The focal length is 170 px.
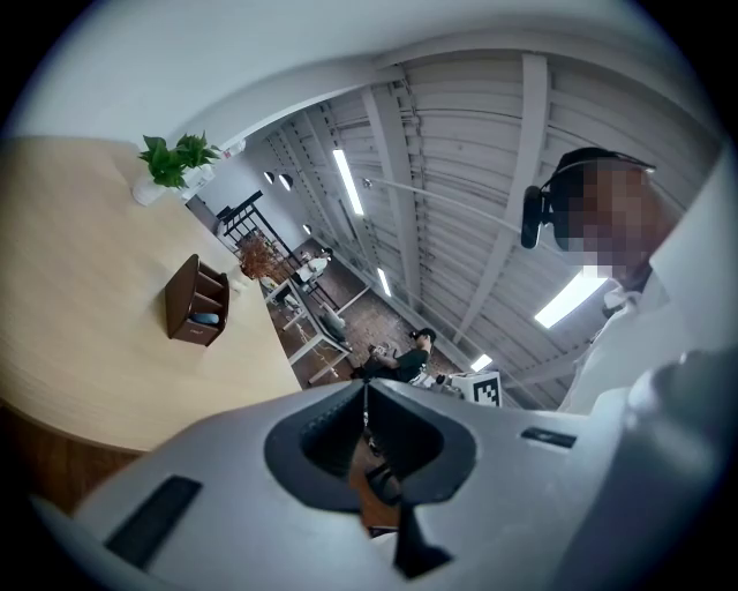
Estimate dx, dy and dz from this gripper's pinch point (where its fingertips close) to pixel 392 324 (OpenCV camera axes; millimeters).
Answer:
(658, 776, 4493)

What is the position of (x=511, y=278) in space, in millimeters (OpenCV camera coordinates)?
(1897, -203, 1919)

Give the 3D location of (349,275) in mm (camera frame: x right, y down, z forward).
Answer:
(-484, -510, 4671)

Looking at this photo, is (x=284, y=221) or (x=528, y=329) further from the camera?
(x=284, y=221)

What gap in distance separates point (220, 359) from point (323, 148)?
3.837m

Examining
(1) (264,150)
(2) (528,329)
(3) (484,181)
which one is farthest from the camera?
(1) (264,150)

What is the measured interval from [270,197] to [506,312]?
5.869 m

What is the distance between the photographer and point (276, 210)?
407.2cm

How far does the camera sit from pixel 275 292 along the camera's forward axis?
7.363 feet

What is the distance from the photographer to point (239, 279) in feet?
1.934

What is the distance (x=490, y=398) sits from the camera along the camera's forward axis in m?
0.195

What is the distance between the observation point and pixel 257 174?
3901 millimetres

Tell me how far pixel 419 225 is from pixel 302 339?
9.615ft

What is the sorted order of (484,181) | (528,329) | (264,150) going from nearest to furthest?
(484,181) → (528,329) → (264,150)

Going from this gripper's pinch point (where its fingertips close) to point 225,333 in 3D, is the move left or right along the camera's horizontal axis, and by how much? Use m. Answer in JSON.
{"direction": "left", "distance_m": 0.399}

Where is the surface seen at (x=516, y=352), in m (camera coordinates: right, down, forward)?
(2.818, 1.116, 2.637)

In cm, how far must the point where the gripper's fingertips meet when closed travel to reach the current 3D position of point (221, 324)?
38.2

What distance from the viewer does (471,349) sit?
380.2 centimetres

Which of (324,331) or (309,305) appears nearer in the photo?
(324,331)

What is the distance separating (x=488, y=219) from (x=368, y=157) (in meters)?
2.116

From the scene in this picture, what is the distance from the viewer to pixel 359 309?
4.568 metres

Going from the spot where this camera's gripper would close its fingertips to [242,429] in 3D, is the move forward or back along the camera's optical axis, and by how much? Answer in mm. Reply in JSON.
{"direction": "back", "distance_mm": 58}

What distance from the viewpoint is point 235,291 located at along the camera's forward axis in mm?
609

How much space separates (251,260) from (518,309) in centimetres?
309.3

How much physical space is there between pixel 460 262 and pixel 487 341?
1966mm

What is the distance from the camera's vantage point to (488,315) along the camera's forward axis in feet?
9.128

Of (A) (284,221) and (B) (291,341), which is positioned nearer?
(B) (291,341)
